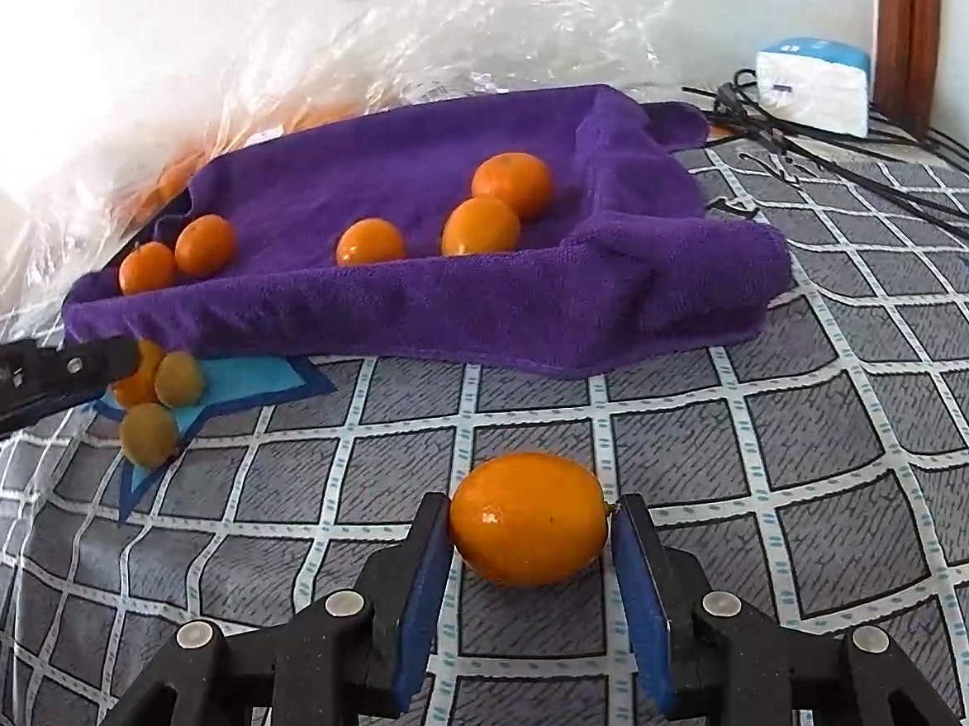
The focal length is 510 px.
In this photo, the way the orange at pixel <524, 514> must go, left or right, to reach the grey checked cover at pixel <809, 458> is right.
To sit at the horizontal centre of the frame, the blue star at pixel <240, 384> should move right.
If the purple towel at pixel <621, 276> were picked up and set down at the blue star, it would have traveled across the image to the left.
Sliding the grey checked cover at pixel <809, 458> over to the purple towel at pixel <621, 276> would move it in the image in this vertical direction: up.
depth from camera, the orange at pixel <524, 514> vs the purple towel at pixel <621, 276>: closer
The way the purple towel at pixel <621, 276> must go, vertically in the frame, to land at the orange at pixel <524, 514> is down.
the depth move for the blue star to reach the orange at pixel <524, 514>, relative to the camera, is closer
